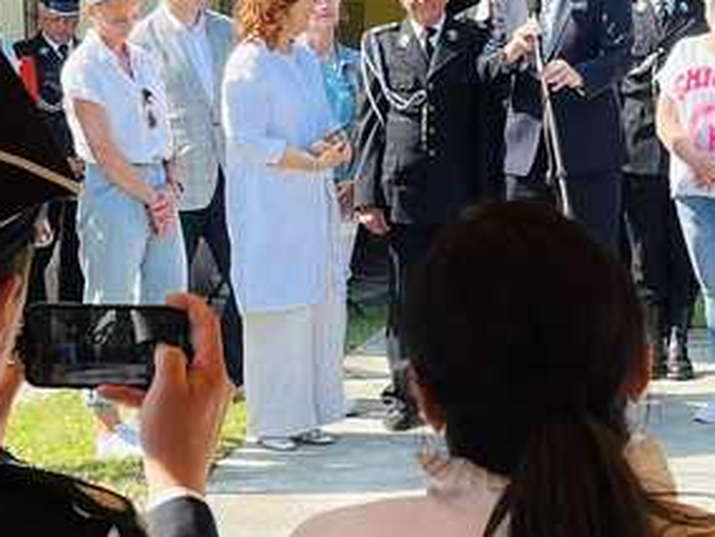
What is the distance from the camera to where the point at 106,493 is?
181 cm

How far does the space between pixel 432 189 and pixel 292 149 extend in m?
0.73

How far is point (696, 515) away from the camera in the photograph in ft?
6.13

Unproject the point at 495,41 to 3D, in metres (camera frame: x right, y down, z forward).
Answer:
(0.62, -1.02, 8.28)

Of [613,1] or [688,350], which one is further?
[688,350]

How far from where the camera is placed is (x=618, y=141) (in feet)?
27.3

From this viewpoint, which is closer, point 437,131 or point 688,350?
point 437,131

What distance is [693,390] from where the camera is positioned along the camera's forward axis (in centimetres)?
934

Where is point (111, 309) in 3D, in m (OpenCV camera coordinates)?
(-0.27, 0.04, 2.10)

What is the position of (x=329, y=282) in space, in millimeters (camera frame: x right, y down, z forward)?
(-118, 59, 8107)

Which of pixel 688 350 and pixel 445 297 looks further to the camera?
pixel 688 350

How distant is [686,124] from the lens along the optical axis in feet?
27.3

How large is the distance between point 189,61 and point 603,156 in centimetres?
198

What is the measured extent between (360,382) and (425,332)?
26.2 feet

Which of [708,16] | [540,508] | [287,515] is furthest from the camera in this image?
[708,16]

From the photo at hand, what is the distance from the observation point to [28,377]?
7.10 feet

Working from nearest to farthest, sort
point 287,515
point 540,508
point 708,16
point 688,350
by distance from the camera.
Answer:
point 540,508, point 287,515, point 708,16, point 688,350

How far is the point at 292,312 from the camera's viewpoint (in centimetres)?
790

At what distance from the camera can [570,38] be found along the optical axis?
8101 mm

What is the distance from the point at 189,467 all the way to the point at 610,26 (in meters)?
6.36

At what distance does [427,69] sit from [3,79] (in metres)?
6.37

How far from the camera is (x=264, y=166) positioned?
25.6 ft

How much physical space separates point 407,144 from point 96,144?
140 centimetres
